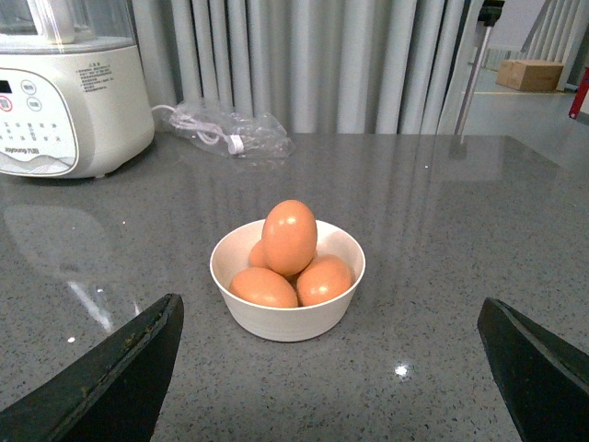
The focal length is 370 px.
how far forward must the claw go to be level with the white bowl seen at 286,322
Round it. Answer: 11 cm
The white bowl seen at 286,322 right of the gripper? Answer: No
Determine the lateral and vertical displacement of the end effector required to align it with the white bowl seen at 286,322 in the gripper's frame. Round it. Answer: 1 cm left; 11 cm down
